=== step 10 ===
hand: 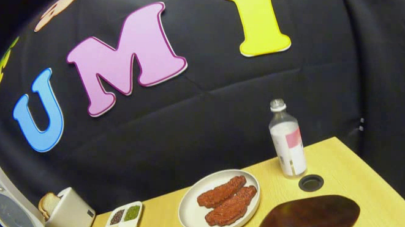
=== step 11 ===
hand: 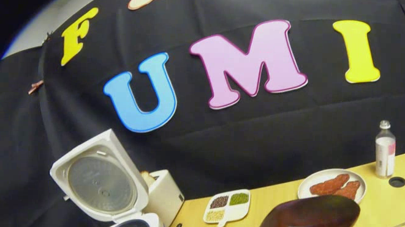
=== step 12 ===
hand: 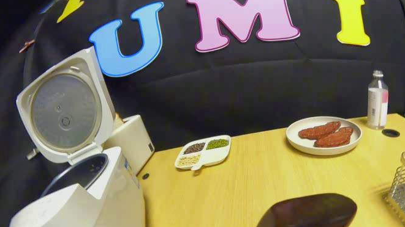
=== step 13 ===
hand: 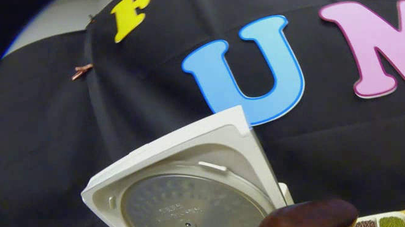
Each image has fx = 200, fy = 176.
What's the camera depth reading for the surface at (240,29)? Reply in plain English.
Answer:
The camera is 475 mm from the surface at (240,29).
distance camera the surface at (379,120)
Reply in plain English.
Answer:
Its depth is about 334 mm.
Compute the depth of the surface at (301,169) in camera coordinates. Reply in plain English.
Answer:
467 mm or so.
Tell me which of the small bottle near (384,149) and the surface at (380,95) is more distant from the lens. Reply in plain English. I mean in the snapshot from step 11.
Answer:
The surface at (380,95) is the more distant one.
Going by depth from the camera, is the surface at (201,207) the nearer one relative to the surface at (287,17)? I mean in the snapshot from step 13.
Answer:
yep
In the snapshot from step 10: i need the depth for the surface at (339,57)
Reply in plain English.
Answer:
I'd say 546 mm.
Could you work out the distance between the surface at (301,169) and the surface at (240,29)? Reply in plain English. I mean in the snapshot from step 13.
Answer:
Approximately 469 mm.
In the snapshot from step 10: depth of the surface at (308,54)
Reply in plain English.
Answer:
Approximately 549 mm.
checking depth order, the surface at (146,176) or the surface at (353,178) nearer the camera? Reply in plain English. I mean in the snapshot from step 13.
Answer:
the surface at (146,176)
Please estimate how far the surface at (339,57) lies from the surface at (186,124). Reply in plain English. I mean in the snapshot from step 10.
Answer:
580 mm or so.
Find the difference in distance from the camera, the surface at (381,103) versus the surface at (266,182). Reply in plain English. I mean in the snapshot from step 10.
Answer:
The surface at (381,103) sits 82 mm further back.
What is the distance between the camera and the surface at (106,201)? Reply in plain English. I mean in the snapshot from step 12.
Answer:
Maybe 221 mm.
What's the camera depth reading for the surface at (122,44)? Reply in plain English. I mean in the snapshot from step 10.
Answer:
Around 539 mm.
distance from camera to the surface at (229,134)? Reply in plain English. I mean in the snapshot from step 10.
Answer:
617 mm.
